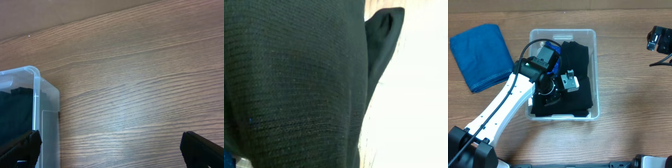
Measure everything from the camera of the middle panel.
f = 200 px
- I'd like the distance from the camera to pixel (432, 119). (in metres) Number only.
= 0.268
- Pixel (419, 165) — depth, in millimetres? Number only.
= 266
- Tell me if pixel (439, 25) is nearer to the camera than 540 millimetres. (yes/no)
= yes
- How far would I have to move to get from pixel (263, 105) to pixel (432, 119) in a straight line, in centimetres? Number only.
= 25.6
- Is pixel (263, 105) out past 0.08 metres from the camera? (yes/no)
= no
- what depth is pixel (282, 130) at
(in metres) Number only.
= 0.061
